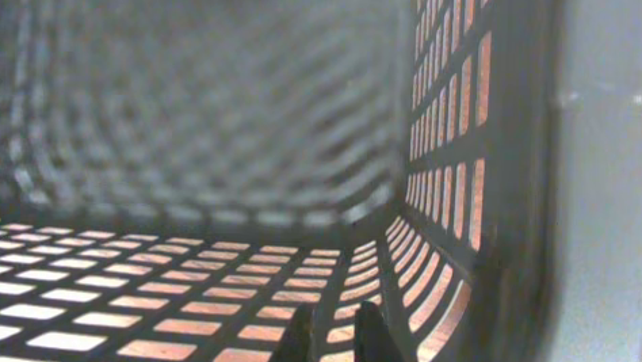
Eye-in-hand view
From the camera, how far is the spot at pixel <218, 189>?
354 millimetres, roughly.
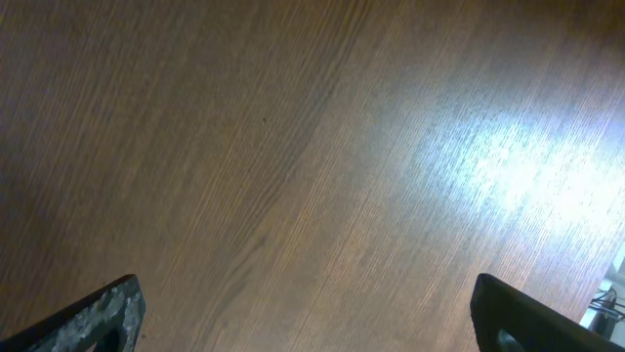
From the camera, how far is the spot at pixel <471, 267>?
341 millimetres, roughly.
